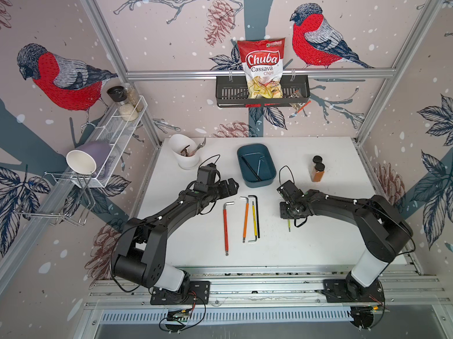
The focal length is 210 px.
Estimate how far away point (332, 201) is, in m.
0.598
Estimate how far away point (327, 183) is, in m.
1.060
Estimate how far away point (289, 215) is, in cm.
84.5
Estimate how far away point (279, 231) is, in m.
0.893
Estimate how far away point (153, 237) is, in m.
0.447
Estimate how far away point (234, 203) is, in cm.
97.3
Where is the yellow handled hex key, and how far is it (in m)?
(253, 207), 0.963 m
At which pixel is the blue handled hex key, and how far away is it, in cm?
(258, 168), 109.9 cm
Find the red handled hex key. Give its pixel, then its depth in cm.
(224, 209), 95.7 cm
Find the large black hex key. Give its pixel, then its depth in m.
(258, 220), 0.922 m
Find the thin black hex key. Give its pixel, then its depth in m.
(257, 177), 1.062 m
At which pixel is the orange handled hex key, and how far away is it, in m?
(246, 216), 0.934 m
